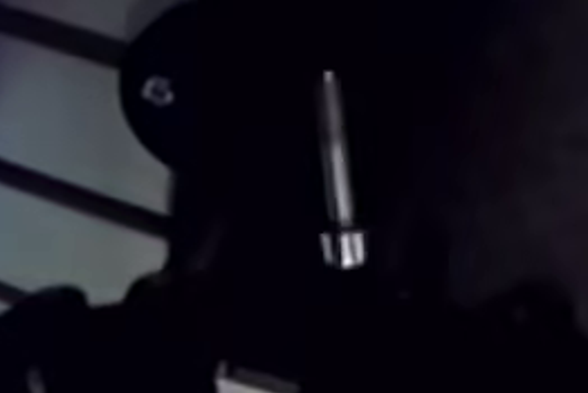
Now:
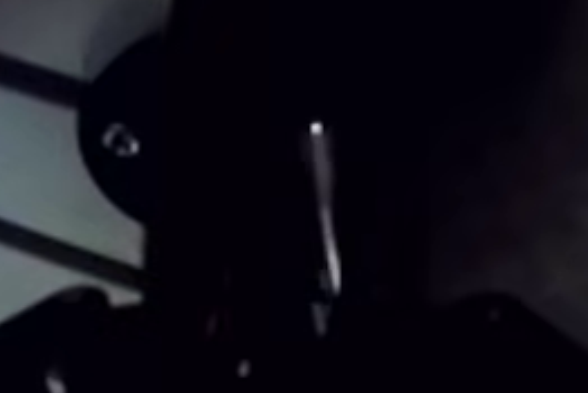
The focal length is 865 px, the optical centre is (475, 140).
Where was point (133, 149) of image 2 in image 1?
[168, 98]
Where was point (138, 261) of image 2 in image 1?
[164, 207]
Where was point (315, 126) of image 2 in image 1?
[327, 75]
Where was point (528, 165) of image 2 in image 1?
[508, 110]
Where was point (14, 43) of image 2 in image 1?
[63, 10]
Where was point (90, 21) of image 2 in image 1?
out of view
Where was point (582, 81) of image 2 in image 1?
[552, 37]
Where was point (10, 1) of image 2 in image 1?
out of view
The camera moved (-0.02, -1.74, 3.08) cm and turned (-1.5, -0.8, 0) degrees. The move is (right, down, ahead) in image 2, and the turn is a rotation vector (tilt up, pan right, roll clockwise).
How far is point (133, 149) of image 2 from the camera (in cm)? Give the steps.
Match in image 1: (168, 98)
Lens distortion: too large to triangulate
Depth by eye ≈ 17.3 cm
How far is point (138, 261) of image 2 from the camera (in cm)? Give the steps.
Match in image 1: (164, 207)
Lens distortion: too large to triangulate
Depth by eye ≈ 20.2 cm
